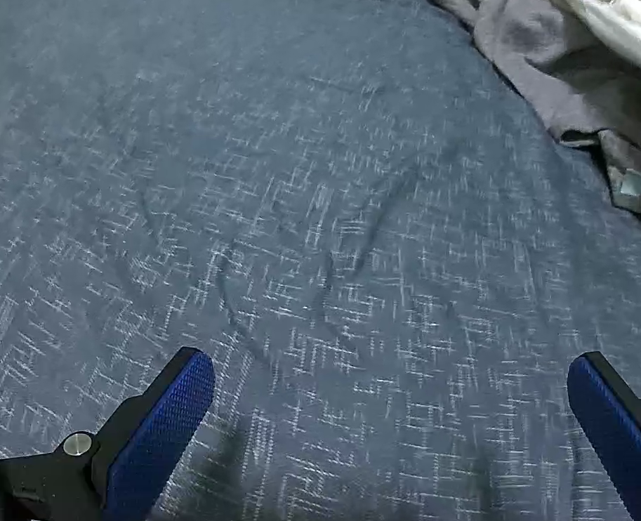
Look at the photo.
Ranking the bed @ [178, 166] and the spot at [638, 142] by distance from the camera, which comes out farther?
spot at [638, 142]
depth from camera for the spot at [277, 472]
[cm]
16.2
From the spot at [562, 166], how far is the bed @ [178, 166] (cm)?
32.8
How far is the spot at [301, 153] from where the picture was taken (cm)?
28.3
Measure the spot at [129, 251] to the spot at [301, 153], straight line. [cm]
13.2
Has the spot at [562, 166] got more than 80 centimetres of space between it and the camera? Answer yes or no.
No
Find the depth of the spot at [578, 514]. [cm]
16.0
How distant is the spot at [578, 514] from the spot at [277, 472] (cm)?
14.7
